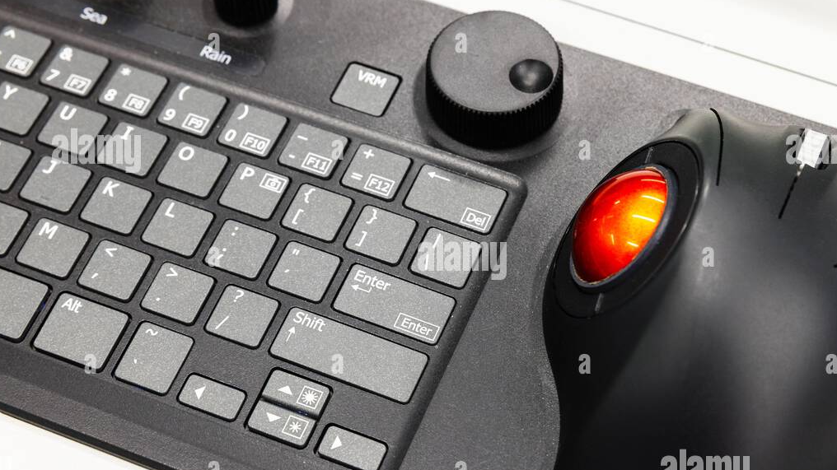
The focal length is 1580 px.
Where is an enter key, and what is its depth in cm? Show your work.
Location: (394, 303)
Opposite edges: (341, 287), (446, 322)
Apparent size = √((446 - 341)² + (322 - 287)²) = 111 px
Actual size ≈ 3.2 cm
Depth = focal length · actual size / apparent size = 1580 · 3.2 / 111 = 45.5 cm
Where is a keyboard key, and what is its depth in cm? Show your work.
Location: (348, 355)
Opposite edges: (280, 331), (419, 378)
Apparent size = √((419 - 280)² + (378 - 331)²) = 147 px
Actual size ≈ 4.2 cm
Depth = focal length · actual size / apparent size = 1580 · 4.2 / 147 = 45.1 cm
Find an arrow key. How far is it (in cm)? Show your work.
Location: (280, 423)
Opposite edges: (250, 413), (311, 433)
Apparent size = √((311 - 250)² + (433 - 413)²) = 64 px
Actual size ≈ 1.8 cm
Depth = focal length · actual size / apparent size = 1580 · 1.8 / 64 = 44.4 cm
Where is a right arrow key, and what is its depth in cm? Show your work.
Location: (352, 449)
Opposite edges: (321, 438), (383, 459)
Apparent size = √((383 - 321)² + (459 - 438)²) = 65 px
Actual size ≈ 1.8 cm
Depth = focal length · actual size / apparent size = 1580 · 1.8 / 65 = 43.8 cm
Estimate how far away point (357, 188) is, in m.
0.472
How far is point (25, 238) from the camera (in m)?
0.468
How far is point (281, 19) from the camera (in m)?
0.509
